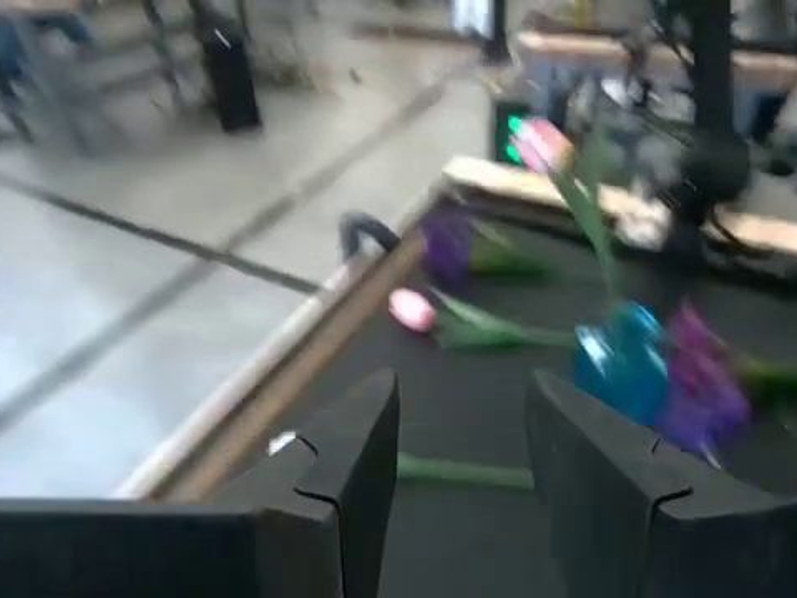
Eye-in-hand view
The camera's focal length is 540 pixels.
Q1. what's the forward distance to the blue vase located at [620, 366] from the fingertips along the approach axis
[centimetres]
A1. Roughly 33.9 centimetres.

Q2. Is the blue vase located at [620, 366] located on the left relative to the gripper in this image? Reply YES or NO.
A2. NO.

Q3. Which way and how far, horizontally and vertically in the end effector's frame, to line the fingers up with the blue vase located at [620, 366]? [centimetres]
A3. Right 16.9 centimetres, then down 16.2 centimetres.

